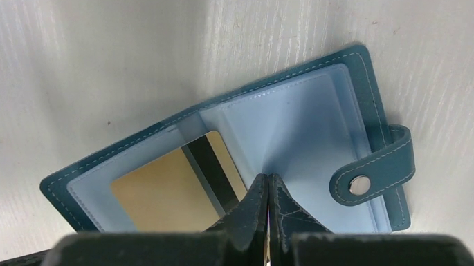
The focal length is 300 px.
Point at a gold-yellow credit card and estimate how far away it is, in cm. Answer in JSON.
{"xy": [176, 194], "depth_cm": 14.0}
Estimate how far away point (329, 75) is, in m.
0.131
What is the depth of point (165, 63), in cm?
13.8
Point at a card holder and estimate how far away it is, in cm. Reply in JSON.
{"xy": [299, 123], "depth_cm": 13.8}
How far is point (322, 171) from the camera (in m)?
0.146
